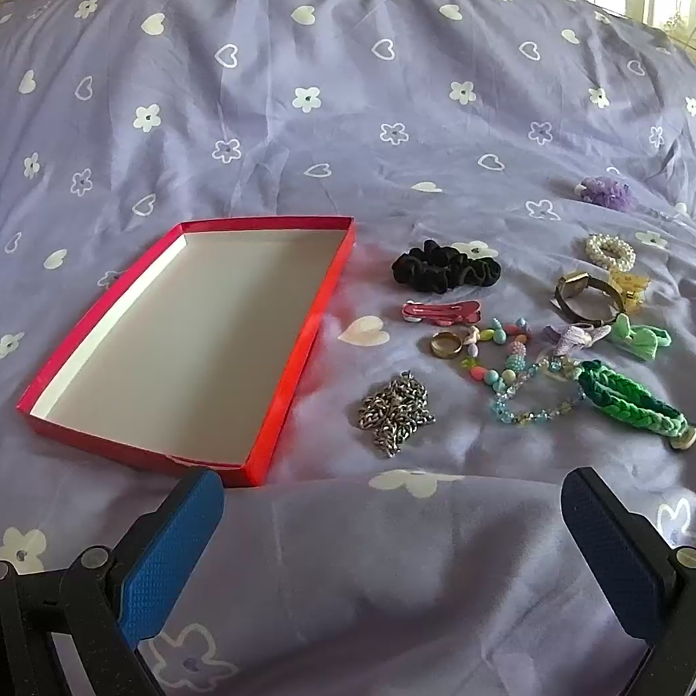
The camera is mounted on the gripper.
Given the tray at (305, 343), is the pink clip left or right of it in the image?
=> Right.
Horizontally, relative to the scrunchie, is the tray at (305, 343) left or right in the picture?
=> Left.
